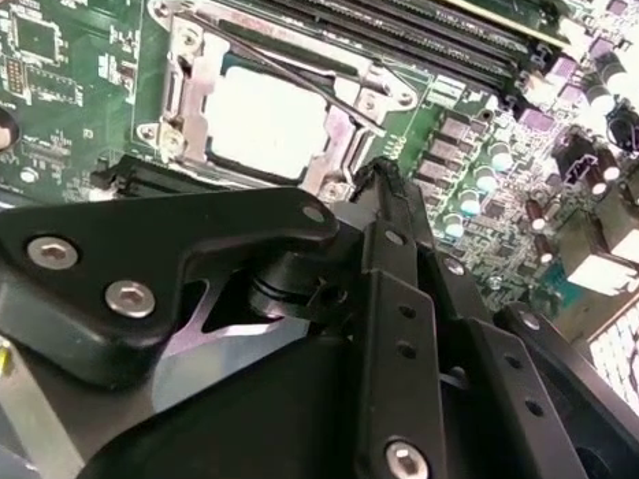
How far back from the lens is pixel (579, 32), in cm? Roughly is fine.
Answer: Close to 16 centimetres.
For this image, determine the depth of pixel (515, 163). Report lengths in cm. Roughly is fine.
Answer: The camera is 22 centimetres from pixel (515, 163).
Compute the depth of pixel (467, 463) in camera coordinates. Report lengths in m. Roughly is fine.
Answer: About 0.08 metres.
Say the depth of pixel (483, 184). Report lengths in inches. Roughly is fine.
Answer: About 9 inches.
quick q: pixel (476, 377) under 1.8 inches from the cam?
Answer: nope
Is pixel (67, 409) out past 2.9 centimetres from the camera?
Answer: yep
